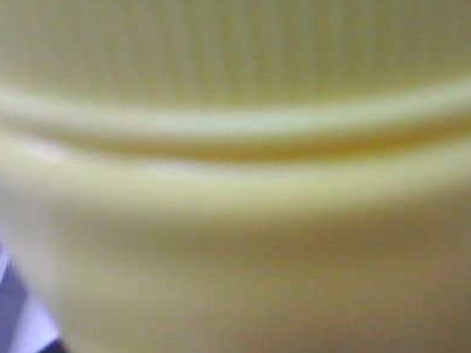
end effector line-up move for the cup - 0.004 metres to the left, then 0.056 metres up
the cup distance from lens - 0.046 metres
